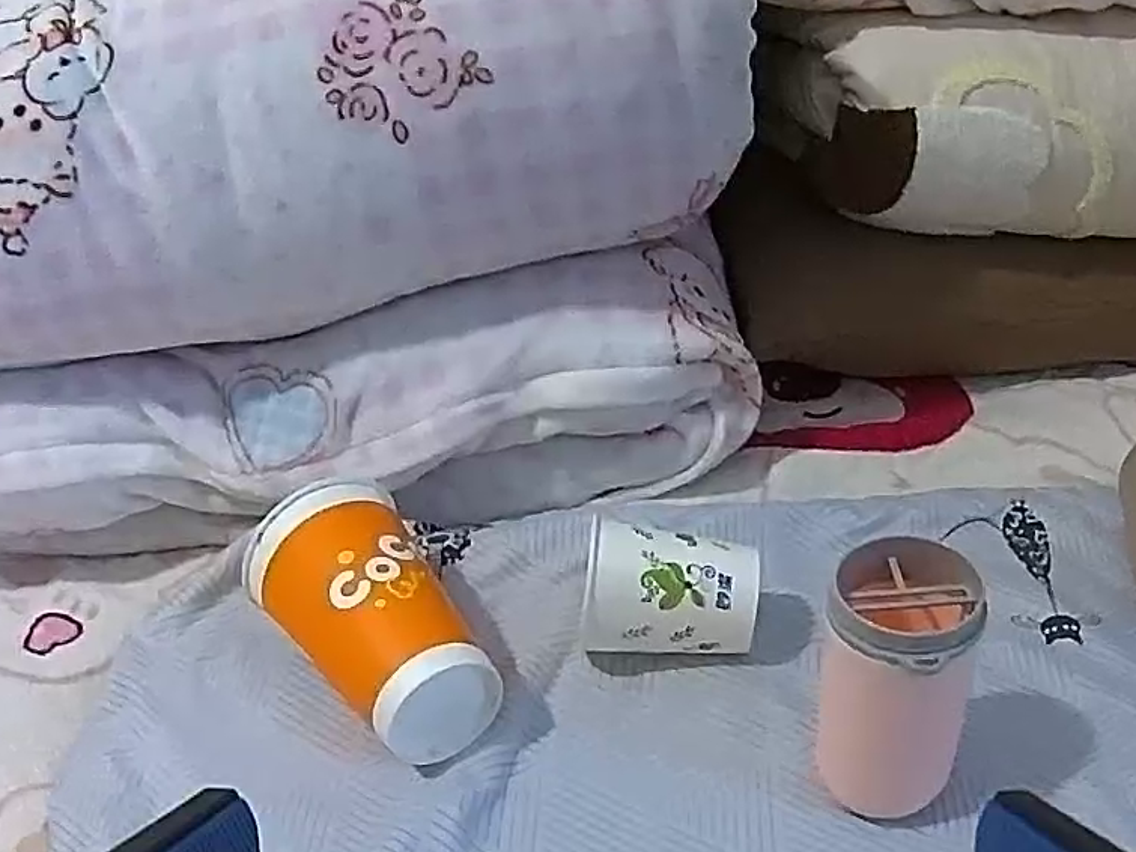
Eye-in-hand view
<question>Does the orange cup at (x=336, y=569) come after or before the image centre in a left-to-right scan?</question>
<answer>Before.</answer>
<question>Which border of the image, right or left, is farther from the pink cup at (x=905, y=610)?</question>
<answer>Left.</answer>
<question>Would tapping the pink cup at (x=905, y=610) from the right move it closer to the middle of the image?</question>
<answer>Yes.</answer>
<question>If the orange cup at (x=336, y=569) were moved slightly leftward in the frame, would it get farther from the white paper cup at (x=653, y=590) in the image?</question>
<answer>Yes.</answer>
